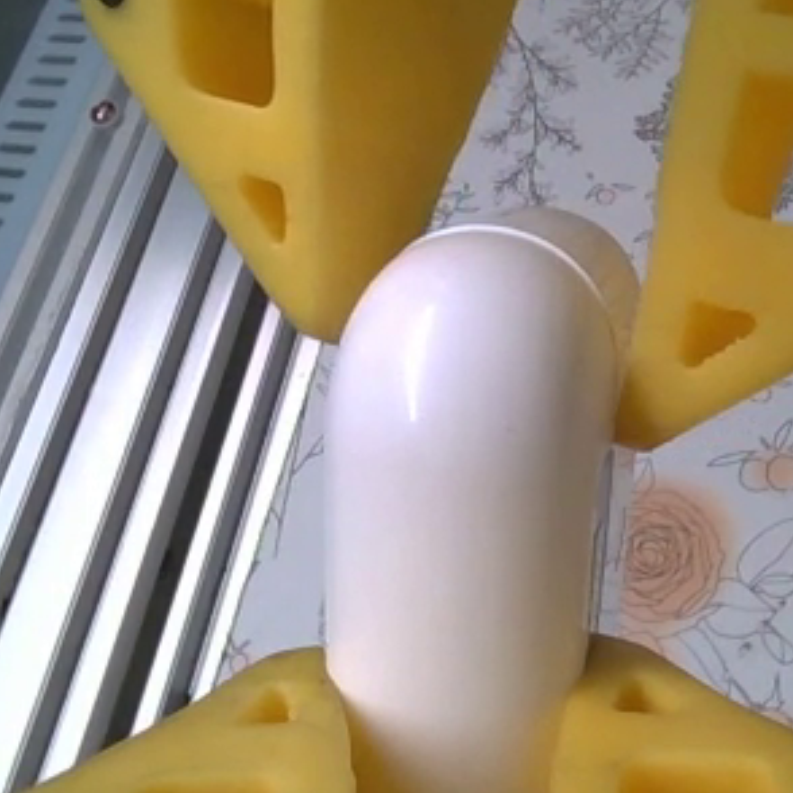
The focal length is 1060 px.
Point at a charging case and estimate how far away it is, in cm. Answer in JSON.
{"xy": [467, 556], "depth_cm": 7.5}
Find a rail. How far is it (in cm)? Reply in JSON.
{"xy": [130, 422], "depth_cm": 34.4}
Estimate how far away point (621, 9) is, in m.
0.380
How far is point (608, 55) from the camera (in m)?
0.372
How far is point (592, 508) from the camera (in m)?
0.080
